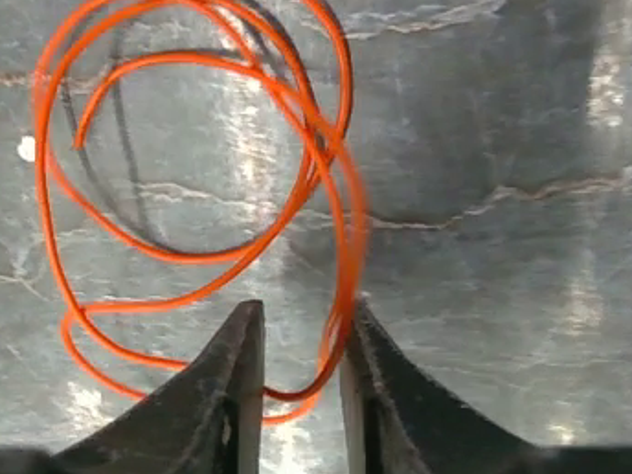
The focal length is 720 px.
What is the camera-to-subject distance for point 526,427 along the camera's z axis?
0.529 ft

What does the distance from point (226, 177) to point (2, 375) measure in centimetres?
9.4

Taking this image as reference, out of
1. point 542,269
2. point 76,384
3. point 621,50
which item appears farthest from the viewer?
point 76,384

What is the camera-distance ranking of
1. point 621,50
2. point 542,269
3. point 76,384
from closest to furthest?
1. point 621,50
2. point 542,269
3. point 76,384

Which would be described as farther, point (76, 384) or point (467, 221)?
point (76, 384)

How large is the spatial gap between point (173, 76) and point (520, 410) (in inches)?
4.10

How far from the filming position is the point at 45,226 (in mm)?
167

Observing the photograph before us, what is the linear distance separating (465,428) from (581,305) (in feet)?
0.237

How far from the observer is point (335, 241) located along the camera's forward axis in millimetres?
154

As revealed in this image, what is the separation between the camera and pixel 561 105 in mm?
131

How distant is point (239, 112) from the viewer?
147 mm

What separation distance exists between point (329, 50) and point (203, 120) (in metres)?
0.031

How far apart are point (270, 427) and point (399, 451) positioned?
0.106 metres

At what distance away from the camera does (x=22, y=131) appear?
16.2cm

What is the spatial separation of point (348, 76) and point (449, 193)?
0.030m

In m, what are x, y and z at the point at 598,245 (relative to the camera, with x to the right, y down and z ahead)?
(0.055, 0.002, 0.140)

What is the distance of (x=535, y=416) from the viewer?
0.523 ft

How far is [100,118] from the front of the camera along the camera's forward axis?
15.5cm

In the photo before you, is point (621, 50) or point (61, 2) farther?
point (61, 2)

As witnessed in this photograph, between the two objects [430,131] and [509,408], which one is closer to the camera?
[430,131]

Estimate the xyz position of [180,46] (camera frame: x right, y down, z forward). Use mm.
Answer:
(-27, -38, 144)

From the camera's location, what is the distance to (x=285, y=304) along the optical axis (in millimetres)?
163

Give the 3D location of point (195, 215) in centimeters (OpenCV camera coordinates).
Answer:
(-2.7, -0.5, 15.9)
